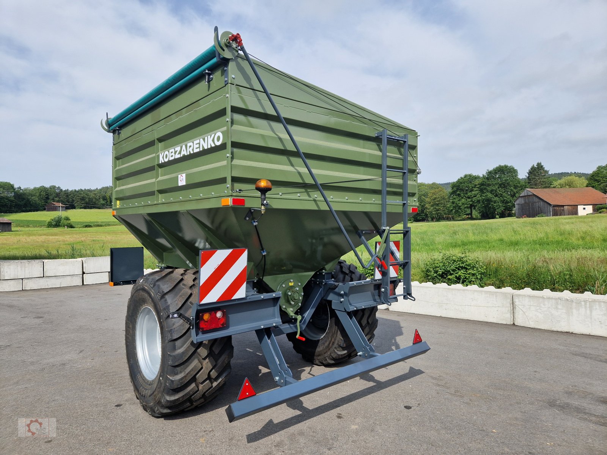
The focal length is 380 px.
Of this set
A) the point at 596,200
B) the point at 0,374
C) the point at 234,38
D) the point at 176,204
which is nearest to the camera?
the point at 234,38

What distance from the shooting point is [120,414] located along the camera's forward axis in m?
3.52

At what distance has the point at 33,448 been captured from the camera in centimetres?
293

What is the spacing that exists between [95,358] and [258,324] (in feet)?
10.2

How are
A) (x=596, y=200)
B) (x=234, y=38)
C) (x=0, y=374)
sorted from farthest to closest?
(x=596, y=200) → (x=0, y=374) → (x=234, y=38)

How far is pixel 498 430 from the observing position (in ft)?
10.4

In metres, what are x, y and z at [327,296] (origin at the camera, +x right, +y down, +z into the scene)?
(0.28, 0.80, 4.46)

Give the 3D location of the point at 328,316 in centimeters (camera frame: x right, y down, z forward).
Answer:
(31, 110, 478)

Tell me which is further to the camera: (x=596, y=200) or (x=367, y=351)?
(x=596, y=200)

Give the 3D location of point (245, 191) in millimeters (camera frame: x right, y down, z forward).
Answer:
(-493, -306, 3242)

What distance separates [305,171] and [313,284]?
1526 mm

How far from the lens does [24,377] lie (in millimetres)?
4512

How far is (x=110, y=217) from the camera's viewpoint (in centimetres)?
627

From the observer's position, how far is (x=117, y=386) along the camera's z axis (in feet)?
13.9

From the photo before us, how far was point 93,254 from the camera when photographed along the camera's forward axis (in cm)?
1516

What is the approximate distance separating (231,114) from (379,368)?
2.73 metres

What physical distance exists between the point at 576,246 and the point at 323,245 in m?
11.6

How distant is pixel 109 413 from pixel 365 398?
7.99ft

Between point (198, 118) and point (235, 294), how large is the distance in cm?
162

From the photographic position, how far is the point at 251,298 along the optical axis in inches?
136

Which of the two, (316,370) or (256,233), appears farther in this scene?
(316,370)

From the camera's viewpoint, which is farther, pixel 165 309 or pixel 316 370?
pixel 316 370

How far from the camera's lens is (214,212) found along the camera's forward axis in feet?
11.0
